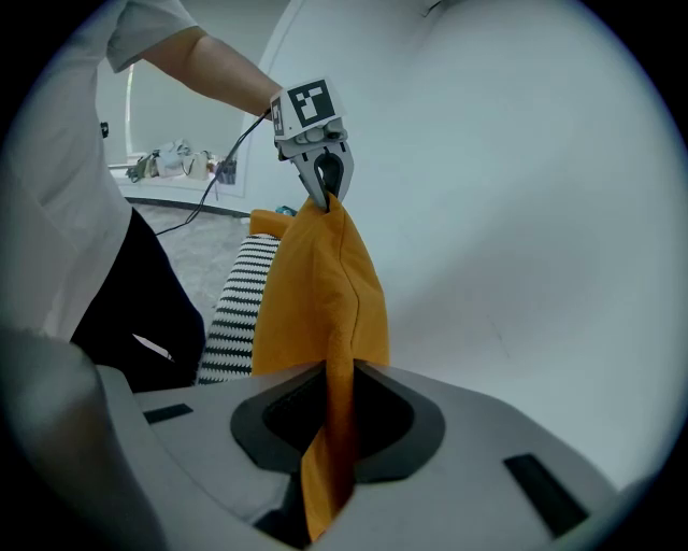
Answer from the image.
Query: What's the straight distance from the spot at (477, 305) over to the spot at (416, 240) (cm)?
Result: 30.2
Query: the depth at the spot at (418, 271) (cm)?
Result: 50.6
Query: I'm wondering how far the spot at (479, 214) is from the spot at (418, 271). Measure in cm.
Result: 24.9
